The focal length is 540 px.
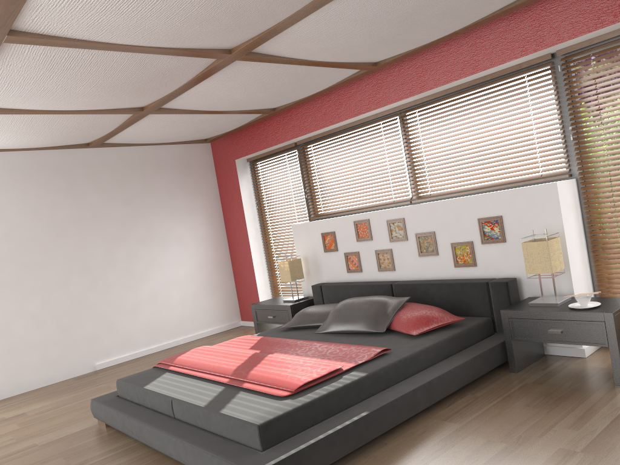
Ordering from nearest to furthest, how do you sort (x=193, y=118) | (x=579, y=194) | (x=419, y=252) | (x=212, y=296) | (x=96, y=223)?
1. (x=579, y=194)
2. (x=419, y=252)
3. (x=193, y=118)
4. (x=96, y=223)
5. (x=212, y=296)

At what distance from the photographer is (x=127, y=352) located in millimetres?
6054

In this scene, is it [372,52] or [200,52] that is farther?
[372,52]

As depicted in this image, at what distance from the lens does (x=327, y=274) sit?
5.48 metres

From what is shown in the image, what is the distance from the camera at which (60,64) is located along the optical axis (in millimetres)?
3092

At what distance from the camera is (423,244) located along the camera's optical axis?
4.52 m

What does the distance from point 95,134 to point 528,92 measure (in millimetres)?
3790

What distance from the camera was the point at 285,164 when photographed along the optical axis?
244 inches

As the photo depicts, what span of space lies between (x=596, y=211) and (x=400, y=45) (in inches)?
70.5

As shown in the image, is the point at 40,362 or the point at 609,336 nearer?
the point at 609,336

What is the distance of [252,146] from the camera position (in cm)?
631

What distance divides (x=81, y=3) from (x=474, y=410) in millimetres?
2896

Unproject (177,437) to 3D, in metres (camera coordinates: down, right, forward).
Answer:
(1.11, -0.72, 2.91)

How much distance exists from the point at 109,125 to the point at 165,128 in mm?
578

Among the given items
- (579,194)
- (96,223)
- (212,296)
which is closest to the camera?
(579,194)

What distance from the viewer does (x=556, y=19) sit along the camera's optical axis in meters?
3.56

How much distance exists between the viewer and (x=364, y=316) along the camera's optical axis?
4.04 meters

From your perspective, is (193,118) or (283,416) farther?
(193,118)

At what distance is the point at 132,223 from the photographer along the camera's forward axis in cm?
623

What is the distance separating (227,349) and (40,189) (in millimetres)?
3001

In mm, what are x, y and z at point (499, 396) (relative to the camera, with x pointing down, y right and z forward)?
(978, 1130, 3208)

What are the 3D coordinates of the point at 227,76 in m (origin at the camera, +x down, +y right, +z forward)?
(-1.14, -0.61, 3.93)

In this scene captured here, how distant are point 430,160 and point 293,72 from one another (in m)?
1.47
